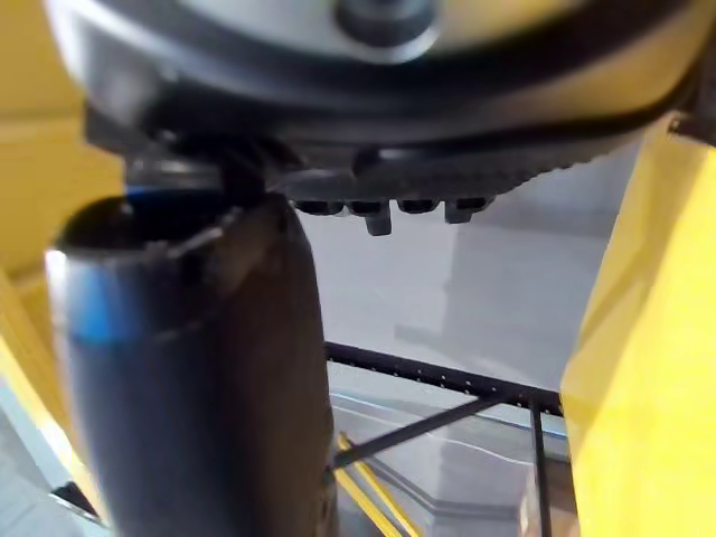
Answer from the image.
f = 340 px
Report the depth value at the spot at pixel (465,179). Answer: 0.065 m.
Report the depth value at the spot at pixel (413,170). Answer: 0.060 m.
Report the depth value at the spot at pixel (128,262). Answer: 0.042 m.
